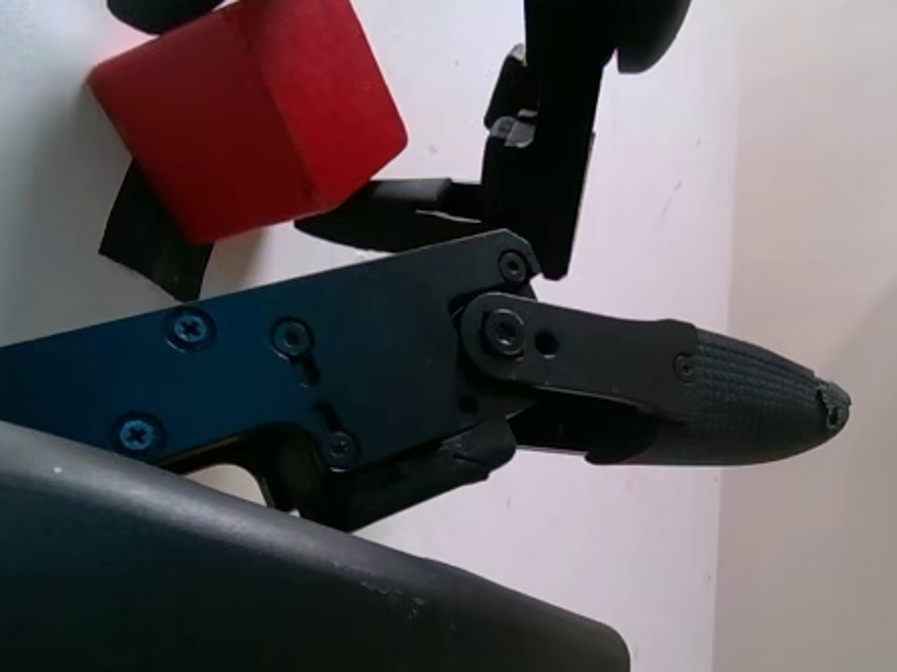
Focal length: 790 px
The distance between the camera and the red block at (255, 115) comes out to 18 centimeters.
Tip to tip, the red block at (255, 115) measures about 7 centimeters.
